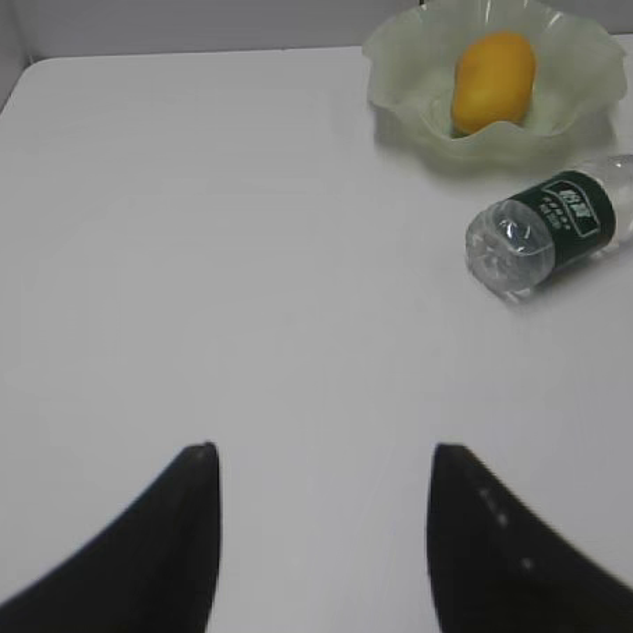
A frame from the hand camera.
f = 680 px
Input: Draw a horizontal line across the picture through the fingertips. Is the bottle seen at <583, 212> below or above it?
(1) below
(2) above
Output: 2
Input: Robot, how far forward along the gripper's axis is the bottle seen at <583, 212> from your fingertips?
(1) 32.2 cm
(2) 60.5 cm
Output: 1
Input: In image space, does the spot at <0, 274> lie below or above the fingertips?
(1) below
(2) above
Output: 2
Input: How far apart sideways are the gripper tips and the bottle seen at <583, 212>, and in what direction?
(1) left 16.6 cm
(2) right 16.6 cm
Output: 2
